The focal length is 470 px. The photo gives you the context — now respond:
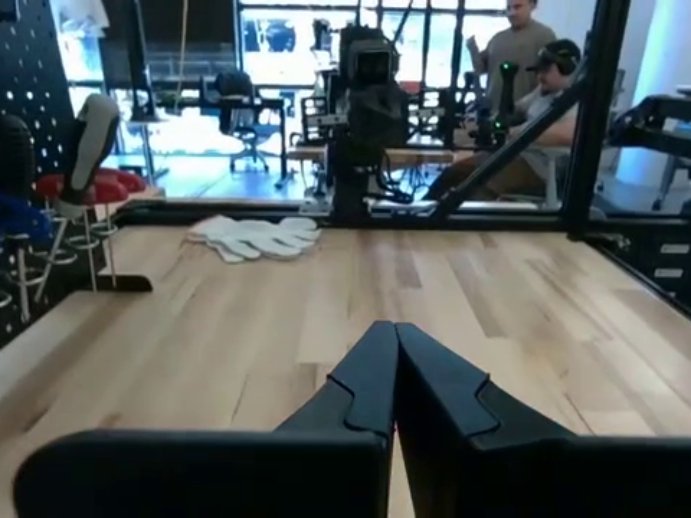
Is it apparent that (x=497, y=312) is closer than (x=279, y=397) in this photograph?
No

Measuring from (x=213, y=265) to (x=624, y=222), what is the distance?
65.1 centimetres

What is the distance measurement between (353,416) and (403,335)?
3.5cm

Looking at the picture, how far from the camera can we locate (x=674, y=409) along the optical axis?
0.317 m

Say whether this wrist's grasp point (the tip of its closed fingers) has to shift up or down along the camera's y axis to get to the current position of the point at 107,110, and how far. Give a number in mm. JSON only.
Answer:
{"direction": "up", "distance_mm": 139}

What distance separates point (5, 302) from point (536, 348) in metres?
0.411

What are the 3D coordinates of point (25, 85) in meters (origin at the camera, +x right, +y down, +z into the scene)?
(-0.248, -0.134, 0.362)

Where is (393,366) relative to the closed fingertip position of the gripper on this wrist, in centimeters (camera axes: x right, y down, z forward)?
(-0.3, -0.1, -2.8)

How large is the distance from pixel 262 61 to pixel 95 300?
301.6 centimetres

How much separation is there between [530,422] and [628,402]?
0.327m

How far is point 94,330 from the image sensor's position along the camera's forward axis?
388mm

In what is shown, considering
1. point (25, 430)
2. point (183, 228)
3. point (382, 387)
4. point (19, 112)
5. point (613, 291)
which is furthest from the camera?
point (183, 228)

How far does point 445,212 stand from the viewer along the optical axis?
64.5cm

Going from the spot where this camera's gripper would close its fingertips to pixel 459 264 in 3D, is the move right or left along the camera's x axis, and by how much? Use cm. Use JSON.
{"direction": "right", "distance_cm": 11.6}

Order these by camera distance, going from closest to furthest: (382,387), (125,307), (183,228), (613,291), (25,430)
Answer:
(382,387) < (25,430) < (125,307) < (613,291) < (183,228)

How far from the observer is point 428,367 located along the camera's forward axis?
0.079 metres

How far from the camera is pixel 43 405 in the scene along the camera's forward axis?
310 mm

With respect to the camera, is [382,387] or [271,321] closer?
[382,387]

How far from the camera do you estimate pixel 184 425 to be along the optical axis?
29.7 centimetres

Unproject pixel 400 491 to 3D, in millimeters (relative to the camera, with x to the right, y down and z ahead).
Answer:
(31, 129, 256)

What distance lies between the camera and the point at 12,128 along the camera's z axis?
13.21 inches

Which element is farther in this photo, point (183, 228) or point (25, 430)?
point (183, 228)

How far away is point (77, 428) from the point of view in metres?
0.292

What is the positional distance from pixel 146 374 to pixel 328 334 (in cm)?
14.3

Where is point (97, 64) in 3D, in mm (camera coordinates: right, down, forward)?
(-1734, -1362, 3266)

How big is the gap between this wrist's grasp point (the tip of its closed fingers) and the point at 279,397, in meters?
0.233

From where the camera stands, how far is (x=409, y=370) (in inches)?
3.26
